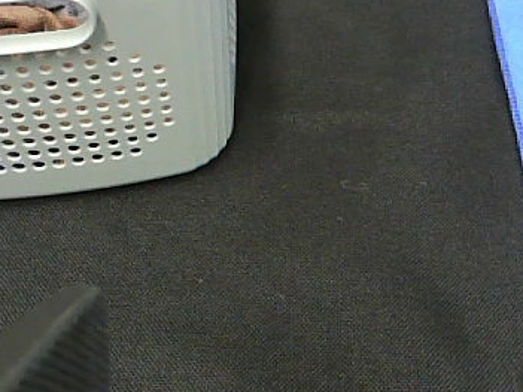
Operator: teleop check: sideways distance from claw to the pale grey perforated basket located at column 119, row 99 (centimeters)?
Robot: Left 9.9 centimeters
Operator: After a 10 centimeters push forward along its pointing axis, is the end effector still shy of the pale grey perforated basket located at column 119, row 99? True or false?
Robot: True
